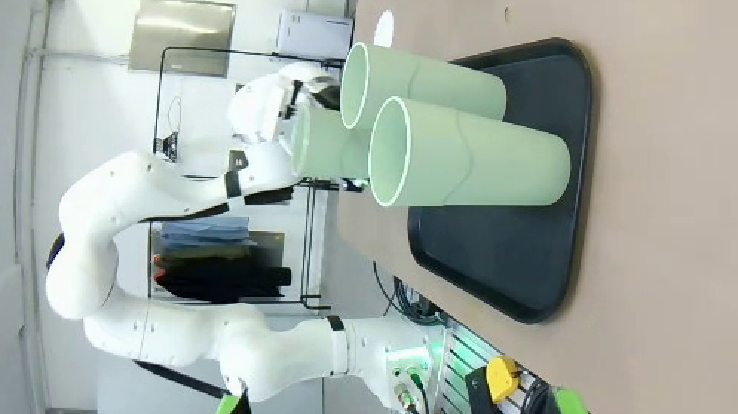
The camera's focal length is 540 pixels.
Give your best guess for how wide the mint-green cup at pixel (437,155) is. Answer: 0.071 meters.
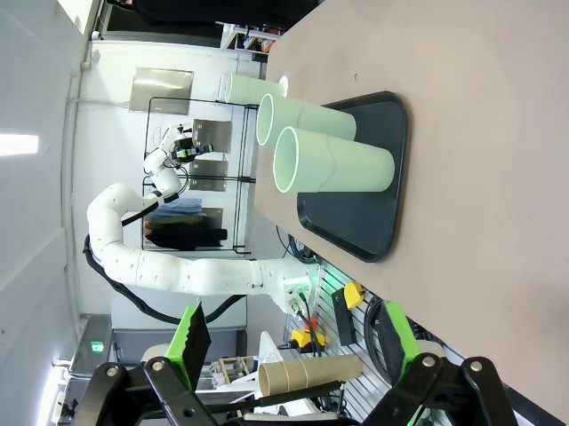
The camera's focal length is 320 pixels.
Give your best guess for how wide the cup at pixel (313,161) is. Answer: 0.072 meters.
